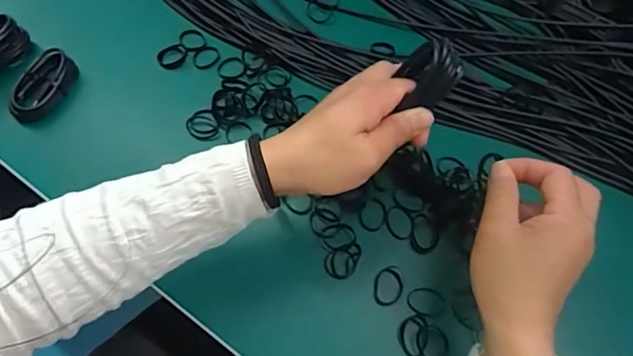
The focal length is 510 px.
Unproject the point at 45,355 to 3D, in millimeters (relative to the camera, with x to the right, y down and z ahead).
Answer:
(-288, 188, 539)

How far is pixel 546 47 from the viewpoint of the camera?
470 millimetres

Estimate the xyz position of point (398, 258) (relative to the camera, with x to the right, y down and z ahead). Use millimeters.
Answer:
(67, 65, 414)

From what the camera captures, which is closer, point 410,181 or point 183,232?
point 183,232

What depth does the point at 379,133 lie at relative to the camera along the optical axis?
31.9cm

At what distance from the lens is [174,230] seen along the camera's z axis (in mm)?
315

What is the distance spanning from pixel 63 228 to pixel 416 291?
258mm

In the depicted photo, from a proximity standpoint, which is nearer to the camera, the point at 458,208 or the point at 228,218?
the point at 228,218

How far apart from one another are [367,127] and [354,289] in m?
0.152

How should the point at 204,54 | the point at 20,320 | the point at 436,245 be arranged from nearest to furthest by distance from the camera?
the point at 20,320, the point at 436,245, the point at 204,54

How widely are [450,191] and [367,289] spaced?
0.363ft

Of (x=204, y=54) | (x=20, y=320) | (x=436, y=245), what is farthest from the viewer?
(x=204, y=54)

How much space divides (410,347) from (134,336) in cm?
32.4

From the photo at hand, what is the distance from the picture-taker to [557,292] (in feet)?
0.982

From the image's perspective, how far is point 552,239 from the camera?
0.296 metres

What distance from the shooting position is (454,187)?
1.429 feet

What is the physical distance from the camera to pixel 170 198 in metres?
0.311

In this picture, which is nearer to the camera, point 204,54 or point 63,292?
point 63,292

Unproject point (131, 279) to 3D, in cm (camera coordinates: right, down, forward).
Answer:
(-12.0, 6.6, 32.8)

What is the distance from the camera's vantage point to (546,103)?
1.489 feet

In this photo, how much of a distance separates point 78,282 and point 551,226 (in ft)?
0.948

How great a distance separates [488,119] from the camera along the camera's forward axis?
1.496 feet

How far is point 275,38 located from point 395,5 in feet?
0.413
